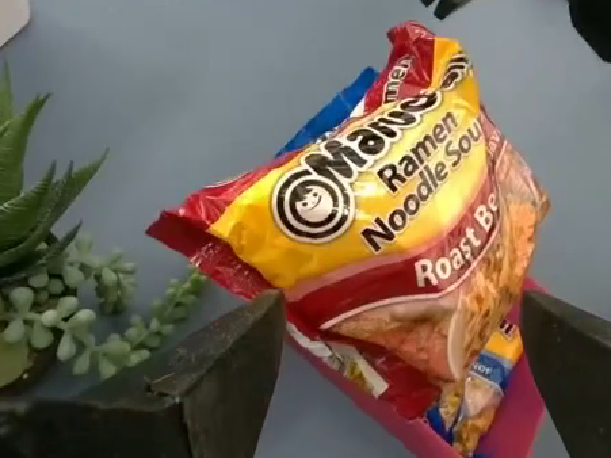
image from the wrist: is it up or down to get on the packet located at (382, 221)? up
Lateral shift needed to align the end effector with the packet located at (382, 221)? 0.2 inches left
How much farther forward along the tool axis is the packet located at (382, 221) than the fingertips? 1.1 inches
